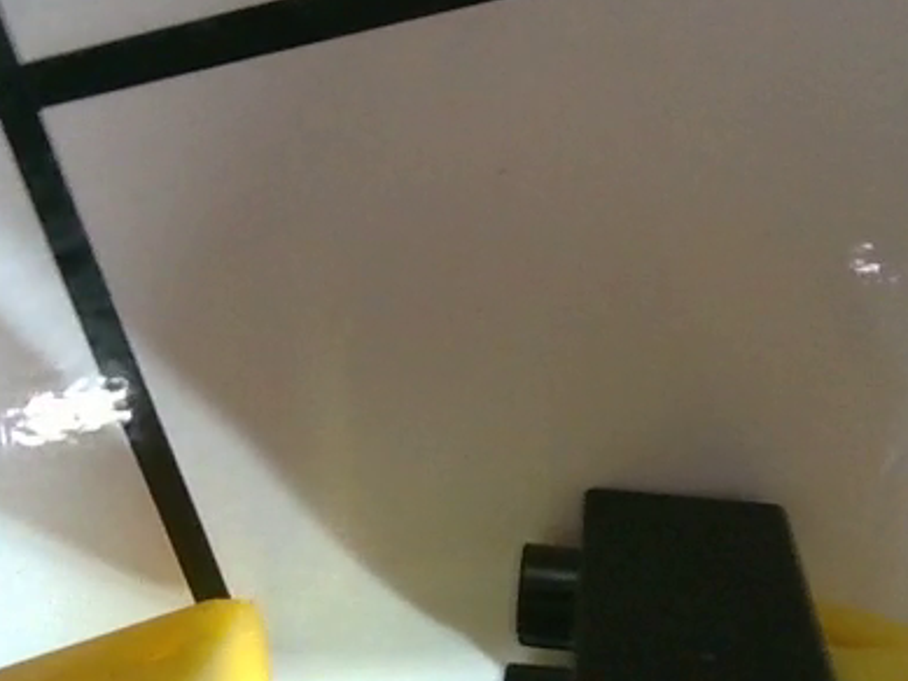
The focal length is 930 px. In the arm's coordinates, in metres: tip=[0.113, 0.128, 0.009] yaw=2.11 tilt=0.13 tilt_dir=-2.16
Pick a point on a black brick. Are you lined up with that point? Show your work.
Black brick: at (696, 670)
Where the gripper would land: (493, 646)
Error right in the image ~ 0.016 m
Error up in the image ~ 0.016 m, ignoring height (the point only appears below the landing spot because of the viewpoint)
Image right, in the arm's axes = (cos(yaw), sin(yaw)) = (cos(2.11), sin(2.11)) = (-0.513, 0.858)
Image up, in the arm's axes = (-sin(yaw), cos(yaw)) = (-0.858, -0.513)
Move = error right * image right + error up * image up = 0.016 * (-0.513, 0.858) + 0.016 * (-0.858, -0.513) = (-0.022, 0.006) m
New position = tip + move = (0.113, 0.128) + (-0.022, 0.006) = (0.091, 0.134) m
Distance to move = sqrt((-0.022)**2 + 0.006**2) = 0.023 m
Lined up (within 0.02 m)? 0.023 >= 0.02, so no
